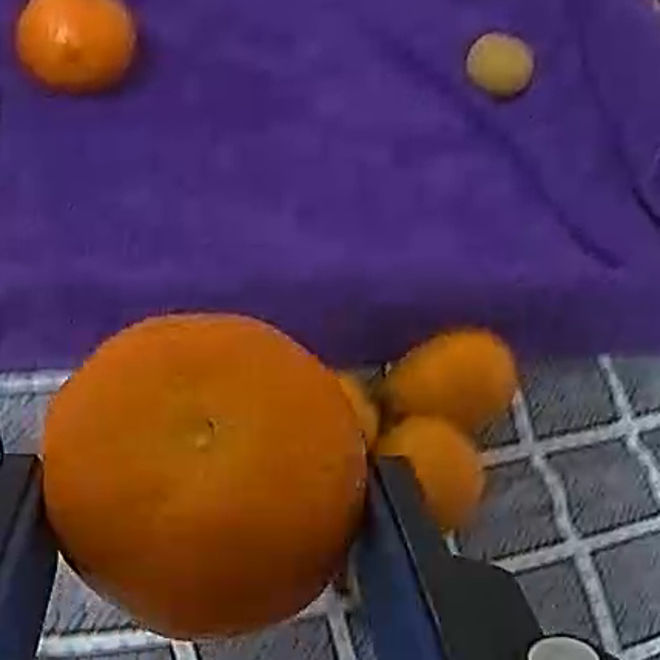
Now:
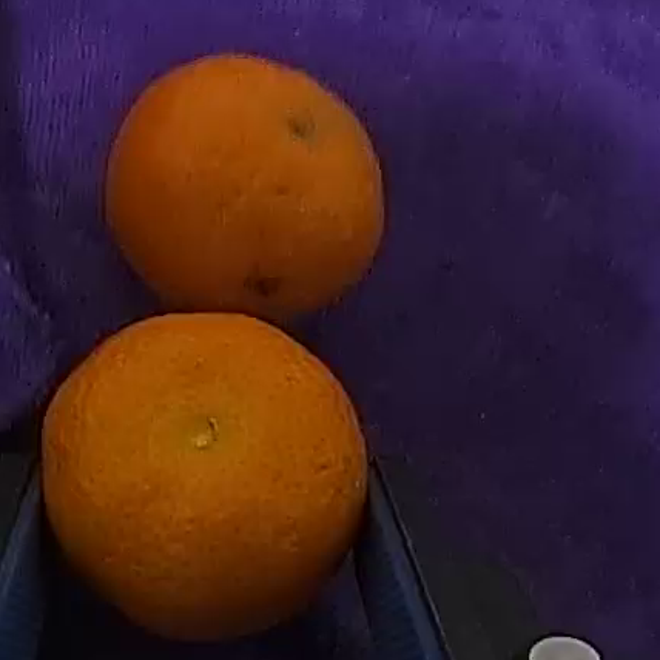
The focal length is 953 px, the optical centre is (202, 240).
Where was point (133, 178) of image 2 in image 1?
[24, 24]
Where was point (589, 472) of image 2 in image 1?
[262, 166]
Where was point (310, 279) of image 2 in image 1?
[96, 57]
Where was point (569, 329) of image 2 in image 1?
[256, 110]
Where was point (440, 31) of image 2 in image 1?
out of view
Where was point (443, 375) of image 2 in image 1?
[179, 122]
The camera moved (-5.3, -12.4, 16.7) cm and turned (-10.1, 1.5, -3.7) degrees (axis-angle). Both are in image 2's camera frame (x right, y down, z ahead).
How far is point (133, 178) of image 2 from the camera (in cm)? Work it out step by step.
Same point in image 1: (24, 24)
Lens distortion: small
Corrected for the turn = (24, 24) rotated by (10.1, -1.5, 3.7) degrees = (7, -177)
Shift in y = -177 - 178 = -355 px
Pixels from centre = -177 - 240 = -417 px
Depth = (focal length * move down - pixels from centre * move ahead) / shift = (953 * (-12.4) - (-417) * 16.7) / (-355) = (-11817.2 - (-6963.9)) / (-355) = -4853.3 / (-355) = 13.7 cm
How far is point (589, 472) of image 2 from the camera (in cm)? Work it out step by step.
Same point in image 1: (262, 166)
Lens distortion: too large to triangulate
Estimated depth ~ 15.7 cm
